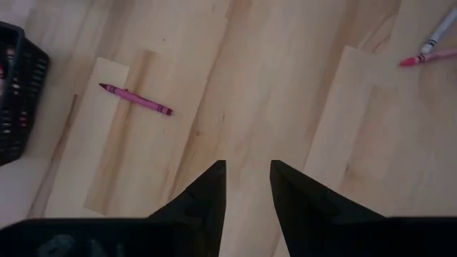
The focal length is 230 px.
> wrist cam: the pale pink crayon at column 443, row 54 above or below the jaws' center line, how far
A rough figure will do.
Estimate: 48 millimeters up.
> How much do the fingers need to go left or right to get in line with the black basket at column 26, row 64? A rough figure will do.
Should be 222 millimeters left.
> Looking through the gripper camera, what's the vertical distance between the gripper's aim line and the magenta crayon at column 119, row 92? A rough figure will do.
Target offset 6 millimeters up.
> if the hand moves 220 millimeters straight ahead, does it still fall short of the magenta crayon at column 119, row 92
No
> Must the jaws be moved left so they line up with the magenta crayon at column 119, row 92?
Yes
> Is the pale pink crayon at column 443, row 54 left or right of the robot hand?
Right, judging by the image.
> In the wrist cam, what up/down offset separates the end effector's pointing axis from the black basket at column 26, row 64? A rough figure will do.
That's 39 millimeters up, gripper frame.
> Advance the TCP 98 millimeters along its approach direction: would it remain short of the pale pink crayon at column 443, row 54?
Yes
